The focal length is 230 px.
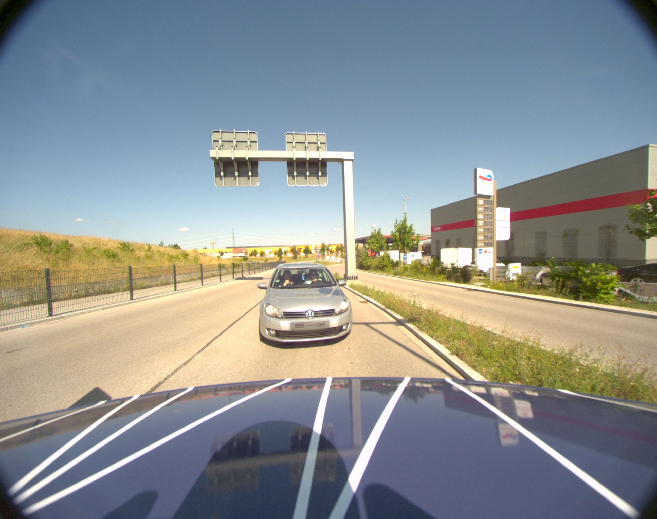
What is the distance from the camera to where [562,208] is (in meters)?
21.5

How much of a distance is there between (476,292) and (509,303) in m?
1.99

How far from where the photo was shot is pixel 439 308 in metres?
7.51

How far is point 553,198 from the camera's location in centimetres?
2214

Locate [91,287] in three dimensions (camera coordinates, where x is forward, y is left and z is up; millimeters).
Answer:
(11898, 12287, -1296)

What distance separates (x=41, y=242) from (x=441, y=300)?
27.3 metres

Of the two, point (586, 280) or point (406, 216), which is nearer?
point (586, 280)

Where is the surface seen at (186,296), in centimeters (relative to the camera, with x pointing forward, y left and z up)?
(1118, 696, -164)

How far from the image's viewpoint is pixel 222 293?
11964 millimetres

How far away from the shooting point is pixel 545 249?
2301 centimetres

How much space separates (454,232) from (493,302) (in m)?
30.9

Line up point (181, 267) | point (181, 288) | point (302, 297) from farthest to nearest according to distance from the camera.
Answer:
point (181, 267) → point (181, 288) → point (302, 297)

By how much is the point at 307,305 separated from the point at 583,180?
1116 inches

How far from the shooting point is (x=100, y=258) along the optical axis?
65.6ft

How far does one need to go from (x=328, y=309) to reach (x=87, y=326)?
6803mm

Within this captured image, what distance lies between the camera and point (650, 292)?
31.8 feet

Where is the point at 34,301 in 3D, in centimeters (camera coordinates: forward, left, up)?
(958, 1225, -165)

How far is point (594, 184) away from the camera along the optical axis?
19155mm

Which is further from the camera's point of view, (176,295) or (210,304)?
(176,295)

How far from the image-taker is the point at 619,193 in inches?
700

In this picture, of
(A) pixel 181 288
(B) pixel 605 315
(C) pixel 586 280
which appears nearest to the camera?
(B) pixel 605 315

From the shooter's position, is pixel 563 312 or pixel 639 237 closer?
pixel 563 312

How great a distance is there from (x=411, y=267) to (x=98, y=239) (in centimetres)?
3660
